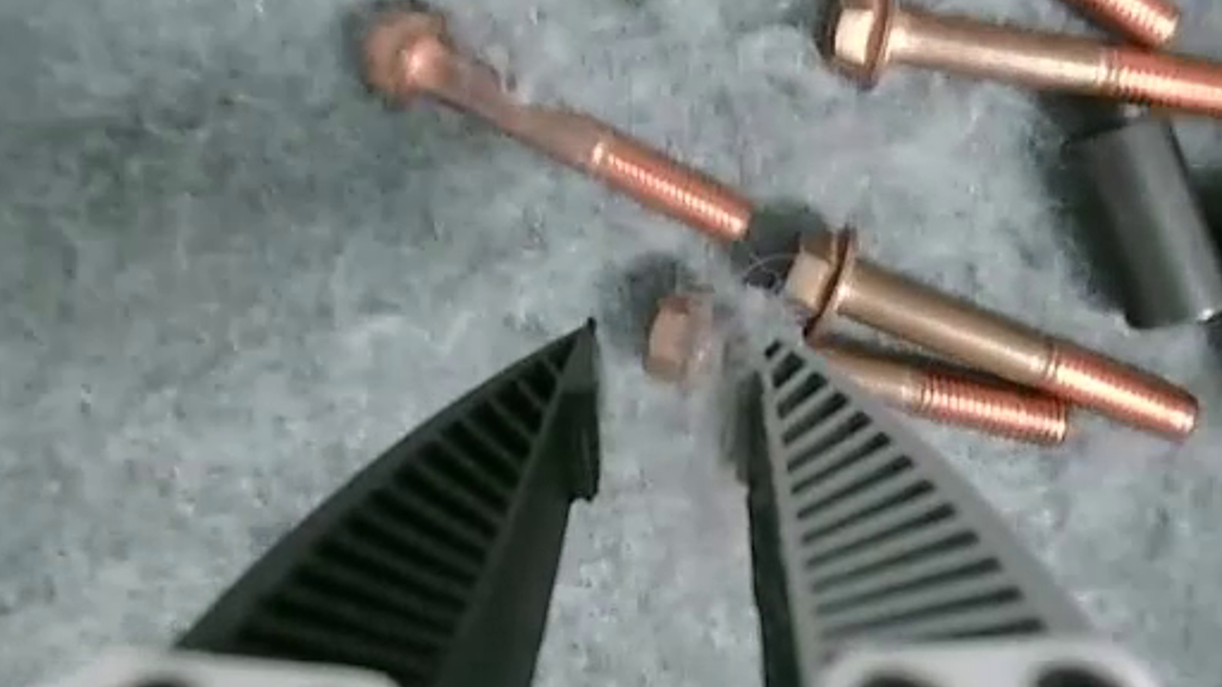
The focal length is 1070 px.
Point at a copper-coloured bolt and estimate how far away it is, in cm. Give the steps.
Location: (877, 29)
Edge pixels: (829, 19), (1201, 114)
Size in pixels = sqrt((1201 - 829)^2 + (114 - 19)^2) = 384 px
Physical size: about 6.5 cm
Distance = focal length * physical size / size in pixels = 1070 * 6.5 / 384 = 18.1 cm
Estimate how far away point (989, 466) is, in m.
0.191
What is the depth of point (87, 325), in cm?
20.3
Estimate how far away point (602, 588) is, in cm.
19.5
